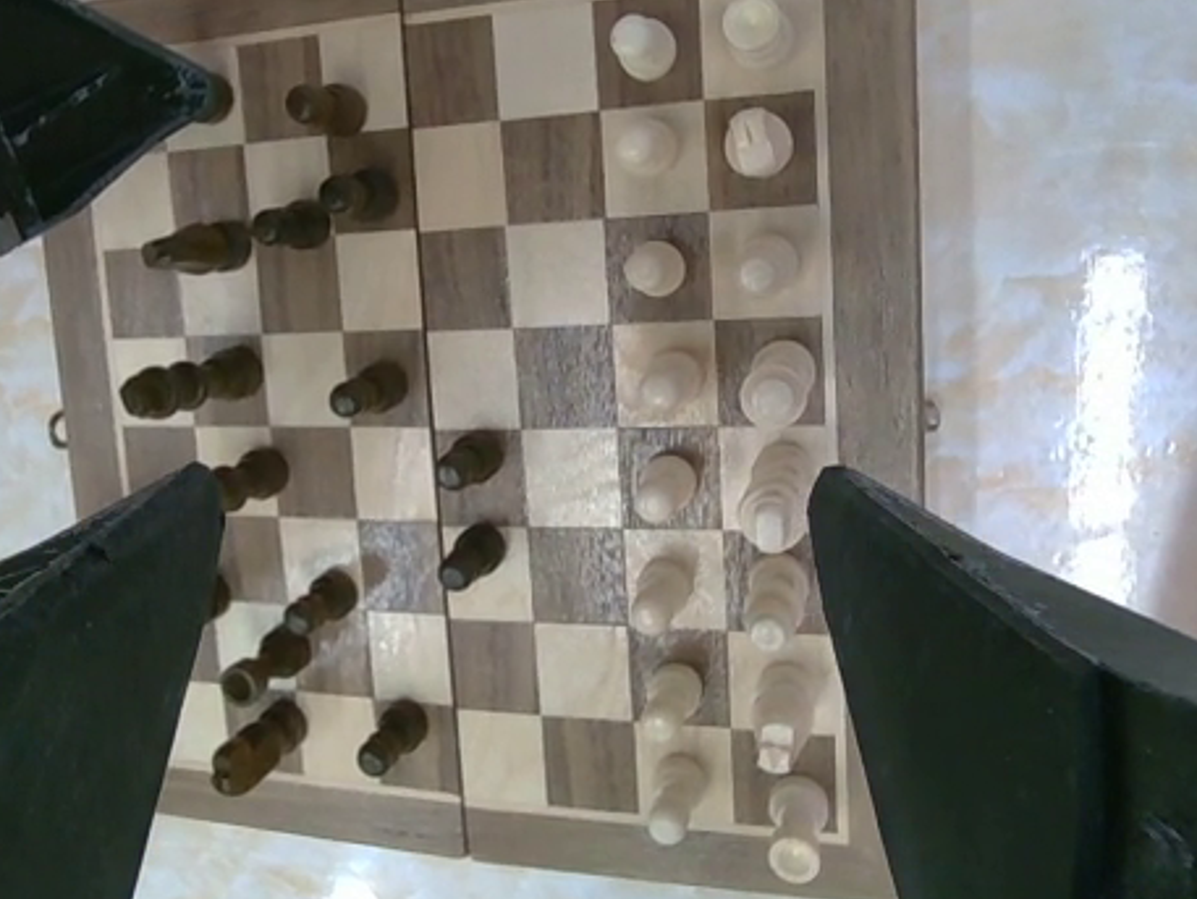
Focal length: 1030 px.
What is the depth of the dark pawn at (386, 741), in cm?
34.3
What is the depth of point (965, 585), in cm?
9.9
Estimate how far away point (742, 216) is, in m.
0.286
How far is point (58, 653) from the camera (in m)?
0.097
